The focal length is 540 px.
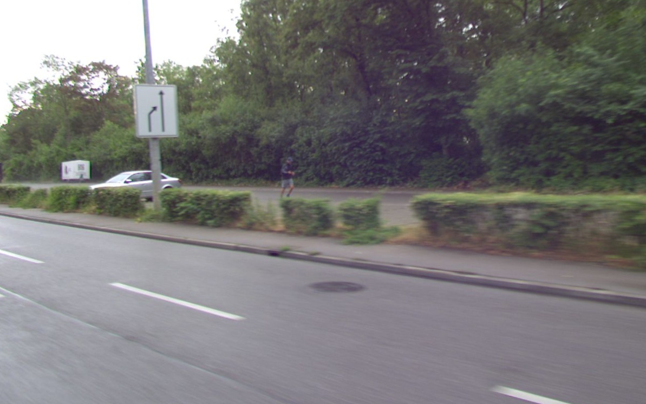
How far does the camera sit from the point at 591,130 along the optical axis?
18903 mm

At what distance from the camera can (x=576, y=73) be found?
1935cm

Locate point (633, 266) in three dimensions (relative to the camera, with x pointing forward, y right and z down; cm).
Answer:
(704, 418, 85)

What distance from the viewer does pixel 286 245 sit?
10250 mm

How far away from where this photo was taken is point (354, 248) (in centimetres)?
1015

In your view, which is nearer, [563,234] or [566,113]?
[563,234]

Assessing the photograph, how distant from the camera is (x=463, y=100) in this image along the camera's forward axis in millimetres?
28322

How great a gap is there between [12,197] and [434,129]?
74.0ft

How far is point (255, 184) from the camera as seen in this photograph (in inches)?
1680

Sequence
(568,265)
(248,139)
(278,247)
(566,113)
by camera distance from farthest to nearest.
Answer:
(248,139)
(566,113)
(278,247)
(568,265)

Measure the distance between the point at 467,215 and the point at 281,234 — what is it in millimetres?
4678

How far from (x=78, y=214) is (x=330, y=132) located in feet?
56.8

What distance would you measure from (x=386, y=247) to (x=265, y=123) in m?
35.4

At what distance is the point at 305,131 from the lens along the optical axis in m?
38.0

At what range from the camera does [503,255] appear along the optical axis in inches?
330

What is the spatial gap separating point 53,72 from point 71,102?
4.98m

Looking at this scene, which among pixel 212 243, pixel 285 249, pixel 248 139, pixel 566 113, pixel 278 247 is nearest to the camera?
pixel 285 249

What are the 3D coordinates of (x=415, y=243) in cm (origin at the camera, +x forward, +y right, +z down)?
(978, 169, 73)

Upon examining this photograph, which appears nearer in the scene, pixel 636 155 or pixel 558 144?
pixel 636 155

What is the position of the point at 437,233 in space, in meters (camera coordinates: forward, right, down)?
(9.66, 2.08, 0.54)

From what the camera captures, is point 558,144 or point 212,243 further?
point 558,144

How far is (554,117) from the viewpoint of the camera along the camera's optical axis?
782 inches

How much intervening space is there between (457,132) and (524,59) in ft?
16.8
